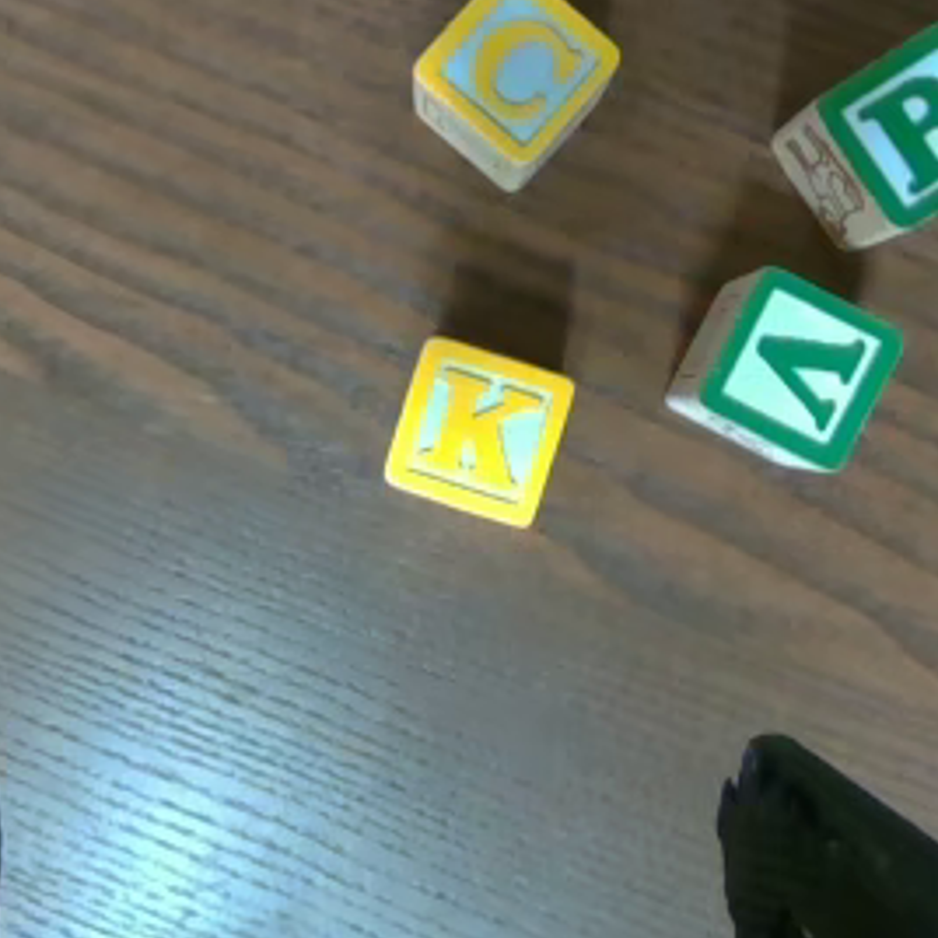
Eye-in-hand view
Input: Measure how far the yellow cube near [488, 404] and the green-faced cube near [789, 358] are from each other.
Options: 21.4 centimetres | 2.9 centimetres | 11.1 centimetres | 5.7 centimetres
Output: 5.7 centimetres
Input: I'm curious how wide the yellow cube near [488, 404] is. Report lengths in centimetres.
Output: 2.9 centimetres
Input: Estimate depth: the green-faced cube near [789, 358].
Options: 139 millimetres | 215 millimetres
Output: 215 millimetres
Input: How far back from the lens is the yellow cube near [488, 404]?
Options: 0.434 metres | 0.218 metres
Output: 0.218 metres
